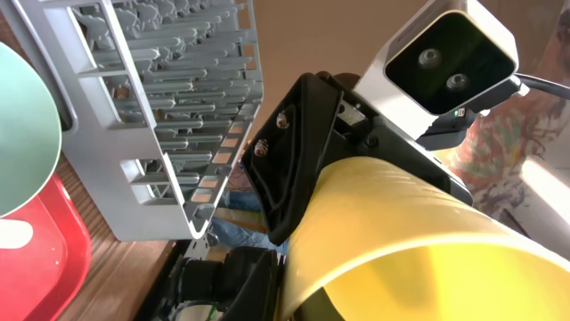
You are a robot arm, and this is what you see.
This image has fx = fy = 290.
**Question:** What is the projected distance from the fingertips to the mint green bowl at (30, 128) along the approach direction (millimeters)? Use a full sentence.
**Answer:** In the pointing direction, the distance still to close between the jaws and the mint green bowl at (30, 128) is 137 mm.

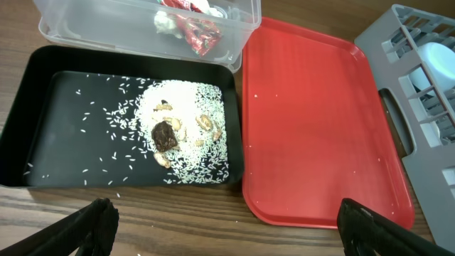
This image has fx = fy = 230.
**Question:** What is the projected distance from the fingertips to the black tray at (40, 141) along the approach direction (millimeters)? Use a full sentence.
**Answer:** In the pointing direction, the distance still to close between the jaws and the black tray at (40, 141) is 172 mm.

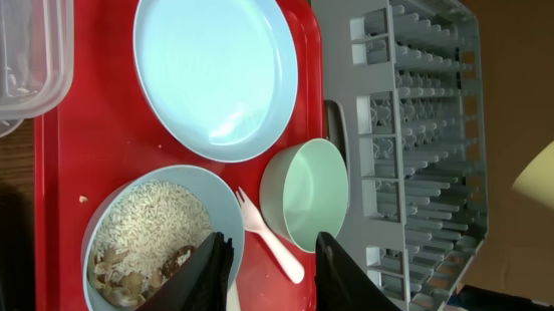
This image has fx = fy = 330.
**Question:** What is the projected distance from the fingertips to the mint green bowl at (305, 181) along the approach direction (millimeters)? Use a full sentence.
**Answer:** In the pointing direction, the distance still to close between the jaws and the mint green bowl at (305, 181) is 260 mm.

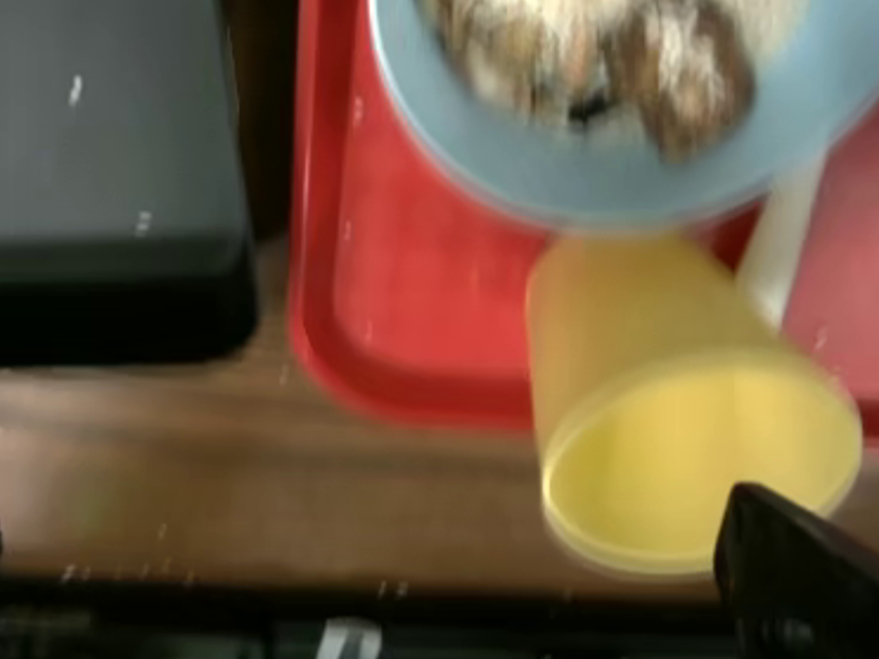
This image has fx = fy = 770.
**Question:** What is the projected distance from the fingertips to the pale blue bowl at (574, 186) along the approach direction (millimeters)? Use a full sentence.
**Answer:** In the pointing direction, the distance still to close between the jaws and the pale blue bowl at (574, 186) is 114 mm.

